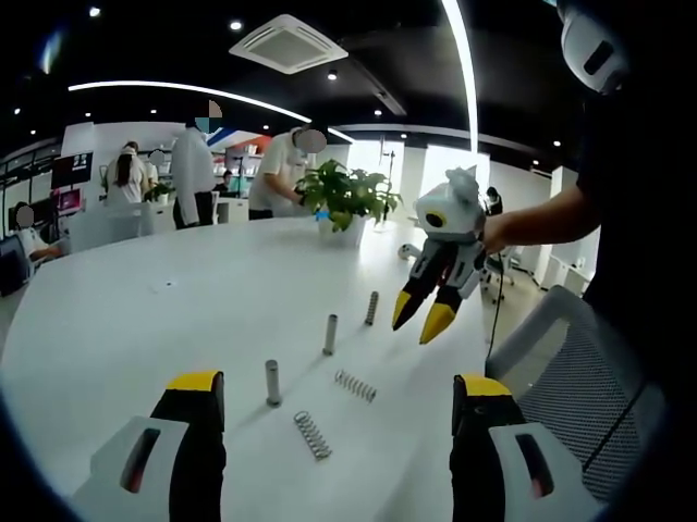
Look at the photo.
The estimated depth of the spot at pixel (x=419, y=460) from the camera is 15.0 cm.
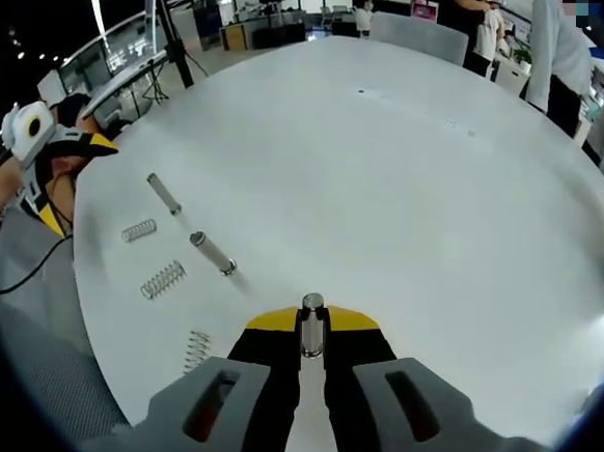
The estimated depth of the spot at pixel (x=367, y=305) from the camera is 15.8 cm.
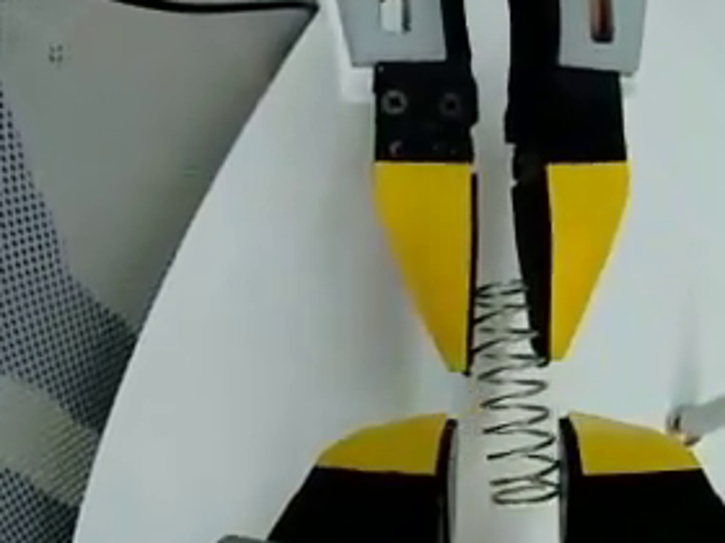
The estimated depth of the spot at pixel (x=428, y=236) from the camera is 11.3 cm.
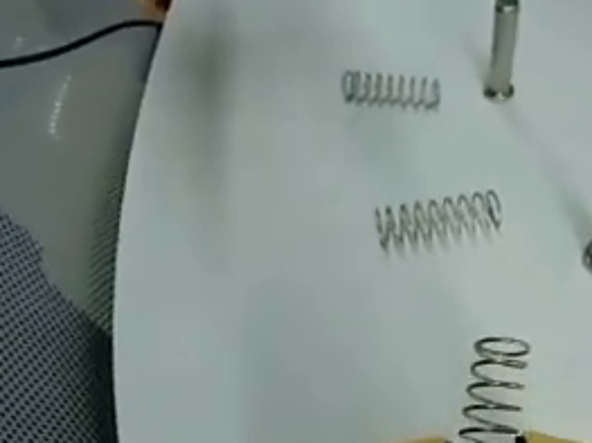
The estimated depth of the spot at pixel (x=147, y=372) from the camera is 19.4 cm.
